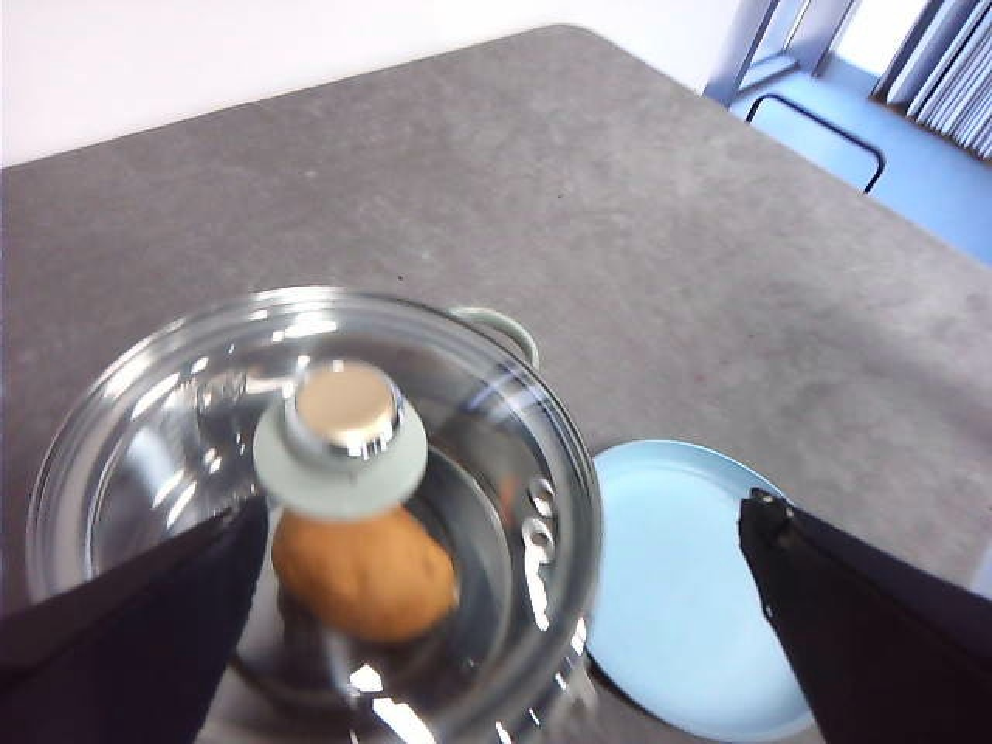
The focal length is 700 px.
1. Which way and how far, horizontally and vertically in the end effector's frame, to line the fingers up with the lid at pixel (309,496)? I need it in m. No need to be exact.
Left by 0.08m; down by 0.07m.
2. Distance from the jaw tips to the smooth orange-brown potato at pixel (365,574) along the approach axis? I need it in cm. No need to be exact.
16cm.
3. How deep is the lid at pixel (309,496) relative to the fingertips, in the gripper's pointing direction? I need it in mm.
131mm.
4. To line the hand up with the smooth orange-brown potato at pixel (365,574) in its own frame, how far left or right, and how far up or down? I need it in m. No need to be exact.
Left by 0.07m; down by 0.13m.
